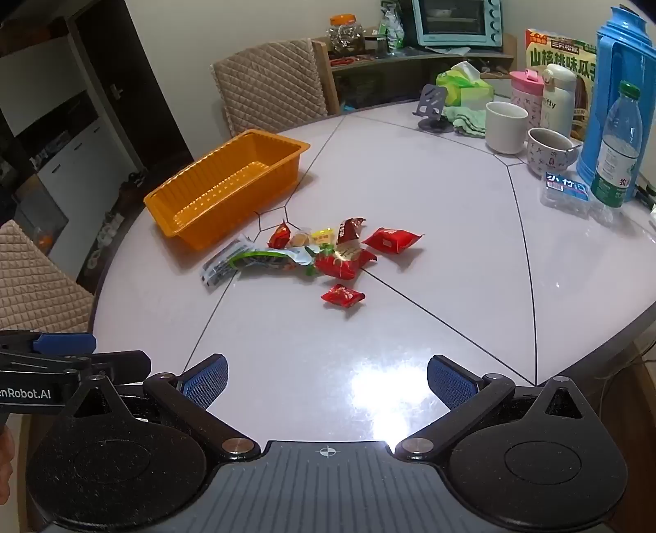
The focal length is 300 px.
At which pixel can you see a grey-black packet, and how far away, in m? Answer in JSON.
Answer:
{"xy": [219, 267], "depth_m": 0.398}

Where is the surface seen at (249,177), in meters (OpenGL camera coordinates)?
(-0.157, 0.214, -0.581)

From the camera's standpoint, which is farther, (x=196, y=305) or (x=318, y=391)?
(x=196, y=305)

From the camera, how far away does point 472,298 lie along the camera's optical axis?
317mm

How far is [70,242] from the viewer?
1.689m

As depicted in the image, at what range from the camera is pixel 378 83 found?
1326 millimetres

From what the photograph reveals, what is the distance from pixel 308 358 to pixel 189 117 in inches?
59.86

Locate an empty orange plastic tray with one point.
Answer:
(164, 207)

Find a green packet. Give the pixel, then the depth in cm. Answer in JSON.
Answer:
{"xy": [263, 260], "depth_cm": 38.9}

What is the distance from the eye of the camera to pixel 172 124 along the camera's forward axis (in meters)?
2.475

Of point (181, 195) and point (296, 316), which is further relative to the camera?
point (181, 195)

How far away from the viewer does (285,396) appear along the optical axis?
29.4 centimetres

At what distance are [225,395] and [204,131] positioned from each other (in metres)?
1.512

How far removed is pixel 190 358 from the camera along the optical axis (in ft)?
1.127

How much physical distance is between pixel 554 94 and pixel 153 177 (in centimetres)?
317.0

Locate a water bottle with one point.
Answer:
[619,144]

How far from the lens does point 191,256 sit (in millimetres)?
468

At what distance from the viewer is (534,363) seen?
0.253 meters

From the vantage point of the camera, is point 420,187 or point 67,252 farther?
point 67,252

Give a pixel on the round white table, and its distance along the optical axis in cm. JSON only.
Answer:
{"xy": [410, 328], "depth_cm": 31.3}

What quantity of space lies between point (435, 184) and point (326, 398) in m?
0.364

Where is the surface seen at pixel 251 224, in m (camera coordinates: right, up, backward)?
(-0.122, 0.095, -0.481)

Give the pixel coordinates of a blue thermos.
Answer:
(612, 96)
